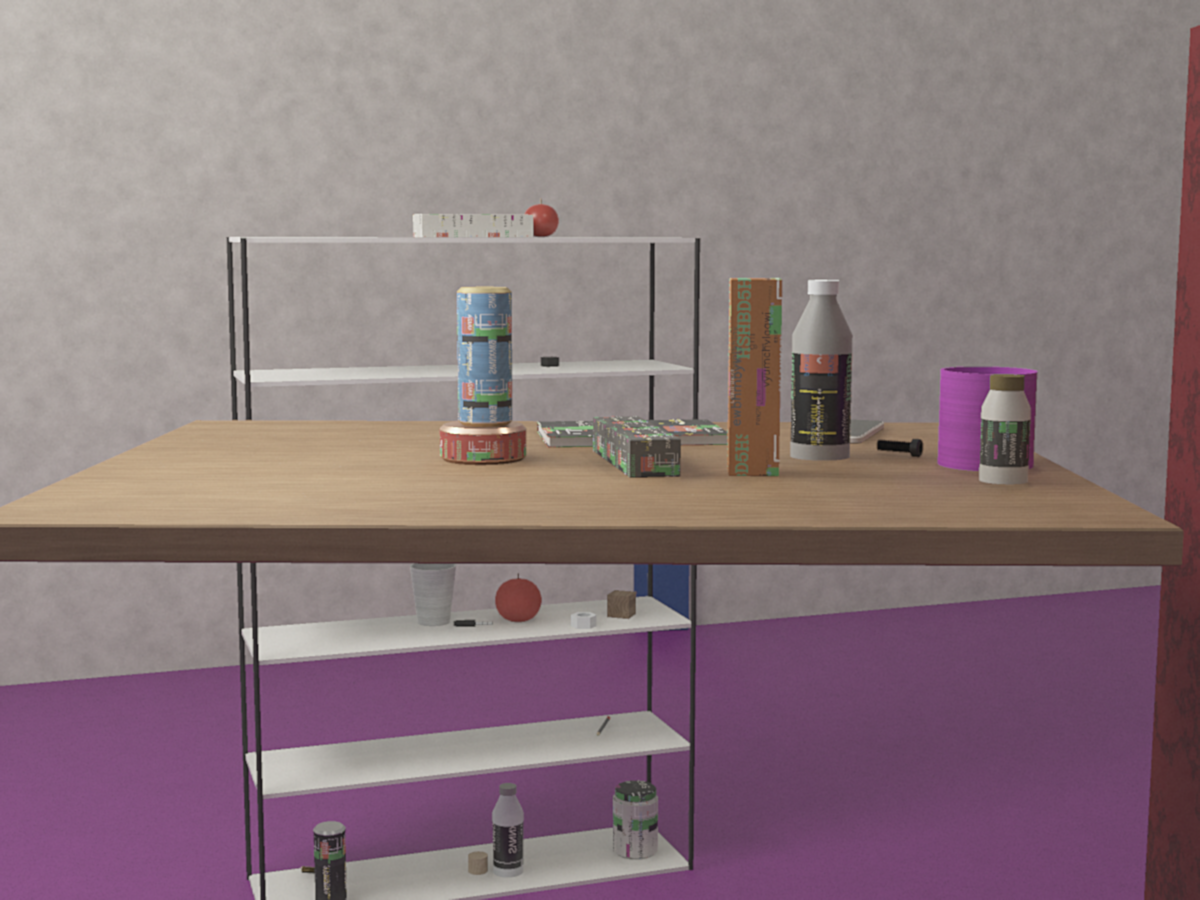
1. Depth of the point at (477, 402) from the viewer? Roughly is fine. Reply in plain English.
I'd say 1.5 m.
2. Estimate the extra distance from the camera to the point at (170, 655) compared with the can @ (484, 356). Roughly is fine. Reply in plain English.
Around 2.5 m, I think.
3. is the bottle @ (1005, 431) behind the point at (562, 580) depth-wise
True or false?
False.
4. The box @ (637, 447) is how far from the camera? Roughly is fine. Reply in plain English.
Estimated at 1.4 m.
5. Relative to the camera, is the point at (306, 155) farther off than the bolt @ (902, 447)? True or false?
True.
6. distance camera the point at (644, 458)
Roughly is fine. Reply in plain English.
Maybe 1.4 m.
